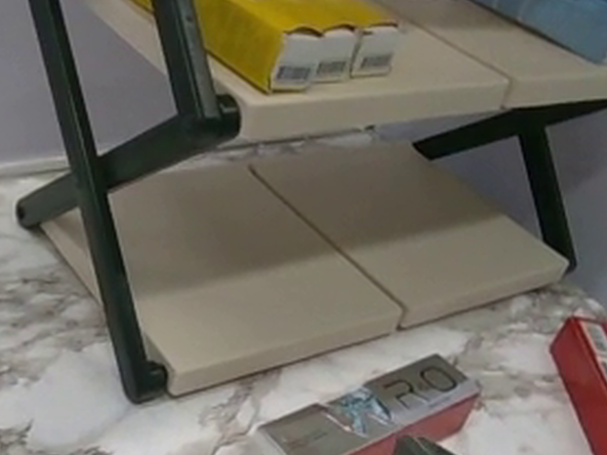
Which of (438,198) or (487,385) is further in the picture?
(438,198)

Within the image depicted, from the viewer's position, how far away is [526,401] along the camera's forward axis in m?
0.728

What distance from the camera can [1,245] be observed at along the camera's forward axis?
693mm

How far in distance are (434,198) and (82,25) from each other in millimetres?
391

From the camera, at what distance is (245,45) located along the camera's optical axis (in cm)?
50.4

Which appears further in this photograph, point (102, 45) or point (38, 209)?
point (102, 45)

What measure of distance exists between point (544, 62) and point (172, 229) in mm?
317

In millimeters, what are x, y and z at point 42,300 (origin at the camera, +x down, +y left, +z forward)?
(55, 203, 653)

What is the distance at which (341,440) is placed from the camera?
56.2 cm

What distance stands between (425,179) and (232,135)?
1.625 feet

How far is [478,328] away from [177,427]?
1.077 ft

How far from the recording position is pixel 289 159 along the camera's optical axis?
909 millimetres

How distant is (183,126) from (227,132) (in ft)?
0.081

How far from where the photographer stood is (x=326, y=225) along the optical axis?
32.22 inches

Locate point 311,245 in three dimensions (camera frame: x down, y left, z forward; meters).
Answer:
(0.017, -0.005, 0.781)

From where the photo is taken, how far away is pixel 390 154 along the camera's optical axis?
0.986 meters

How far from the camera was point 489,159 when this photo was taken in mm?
1020

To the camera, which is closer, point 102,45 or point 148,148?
point 148,148

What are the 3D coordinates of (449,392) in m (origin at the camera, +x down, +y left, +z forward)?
(0.121, -0.106, 0.638)

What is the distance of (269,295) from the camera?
698mm

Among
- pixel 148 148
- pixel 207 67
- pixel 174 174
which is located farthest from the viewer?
pixel 174 174

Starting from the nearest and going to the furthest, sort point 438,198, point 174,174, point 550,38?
point 550,38
point 174,174
point 438,198

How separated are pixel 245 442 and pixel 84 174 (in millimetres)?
218
